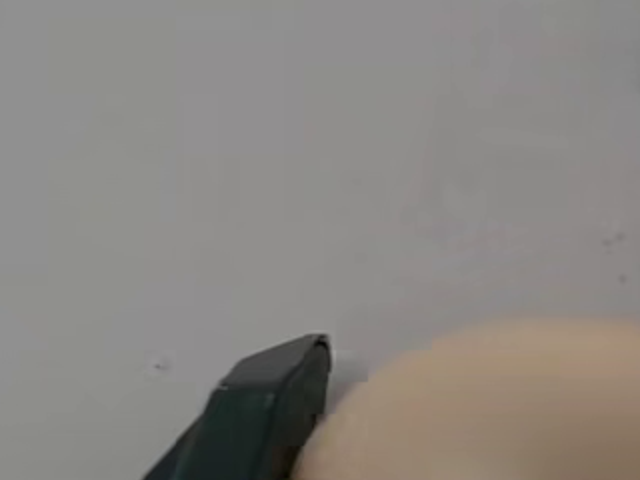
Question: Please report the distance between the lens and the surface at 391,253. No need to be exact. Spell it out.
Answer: Five inches.

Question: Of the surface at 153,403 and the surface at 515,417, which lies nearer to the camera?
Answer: The surface at 515,417.

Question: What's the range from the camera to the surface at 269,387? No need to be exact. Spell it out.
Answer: Three inches.

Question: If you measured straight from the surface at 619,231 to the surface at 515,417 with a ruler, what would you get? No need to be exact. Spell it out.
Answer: Two inches.

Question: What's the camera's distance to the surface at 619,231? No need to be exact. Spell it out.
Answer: Four inches.

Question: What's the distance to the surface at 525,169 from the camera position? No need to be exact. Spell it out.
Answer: Five inches.

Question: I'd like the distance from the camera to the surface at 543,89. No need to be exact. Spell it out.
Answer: Five inches.

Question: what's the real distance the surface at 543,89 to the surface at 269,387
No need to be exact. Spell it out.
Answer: Three inches.

